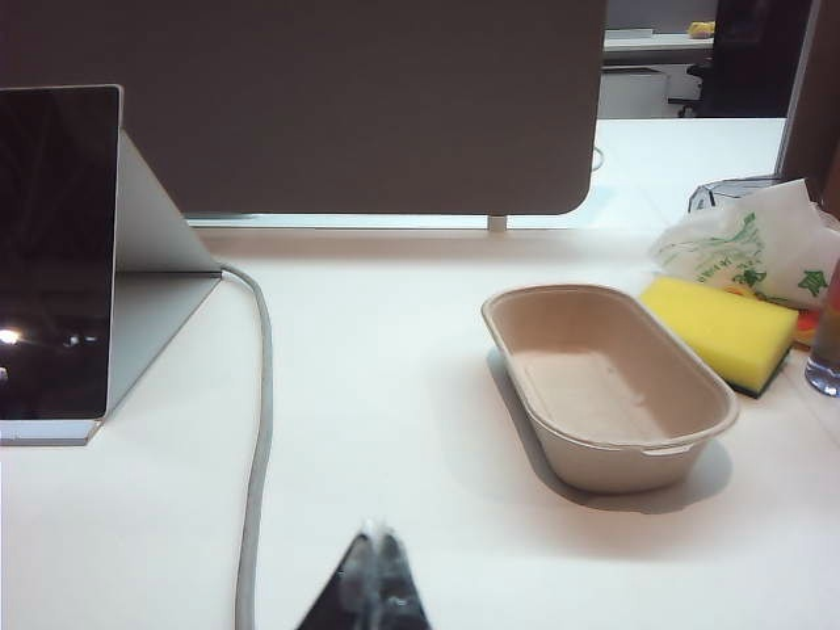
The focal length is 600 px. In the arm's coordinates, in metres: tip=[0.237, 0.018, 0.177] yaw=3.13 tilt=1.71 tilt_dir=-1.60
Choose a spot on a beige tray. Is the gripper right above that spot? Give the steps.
Beige tray: at (622, 403)
Going straight down, the gripper lands: below the image
Offset right in the image ≈ 0.119 m
Offset up in the image ≈ 0.262 m
Image right, in the arm's axes = (cos(yaw), sin(yaw)) = (cos(3.13), sin(3.13)) = (-1.000, 0.012)
Image up, in the arm's axes = (-sin(yaw), cos(yaw)) = (-0.012, -1.000)
Move = offset right × image right + offset up × image up = 0.119 × (-1.000, 0.012) + 0.262 × (-0.012, -1.000) = (-0.122, -0.261) m
Goal = tip + move = (0.237, 0.018) + (-0.122, -0.261) = (0.115, -0.243) m
Length of the move = √((-0.122)² + (-0.261)²) = 0.288 m
Lined up (within 0.02 m)? 0.288 ≥ 0.02, so no
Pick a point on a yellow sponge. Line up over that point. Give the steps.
Yellow sponge: at (742, 335)
Going straight down, the gripper lands: below the image
Offset right in the image ≈ 0.204 m
Offset up in the image ≈ 0.289 m
Image right, in the arm's axes = (cos(yaw), sin(yaw)) = (cos(3.13), sin(3.13)) = (-1.000, 0.012)
Image up, in the arm's axes = (-sin(yaw), cos(yaw)) = (-0.012, -1.000)
Move = offset right × image right + offset up × image up = 0.204 × (-1.000, 0.012) + 0.289 × (-0.012, -1.000) = (-0.207, -0.287) m
Goal = tip + move = (0.237, 0.018) + (-0.207, -0.287) = (0.030, -0.269) m
Length of the move = √((-0.207)² + (-0.287)²) = 0.354 m
Already lined up (within 0.02 m)? 0.354 ≥ 0.02, so no
